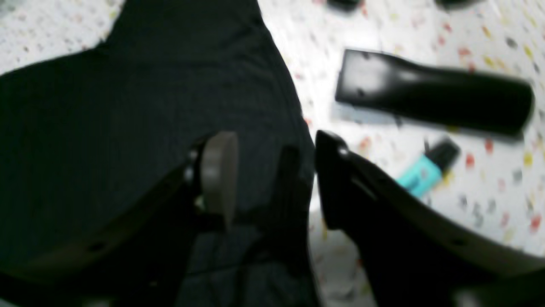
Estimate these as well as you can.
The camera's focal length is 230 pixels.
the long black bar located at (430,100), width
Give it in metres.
Around 0.05 m, I'd say.
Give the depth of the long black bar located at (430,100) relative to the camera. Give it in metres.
It's 0.22 m away.
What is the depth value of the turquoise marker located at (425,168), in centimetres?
About 22 cm from the camera.
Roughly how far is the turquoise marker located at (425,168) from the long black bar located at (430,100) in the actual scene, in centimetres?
They're about 7 cm apart.
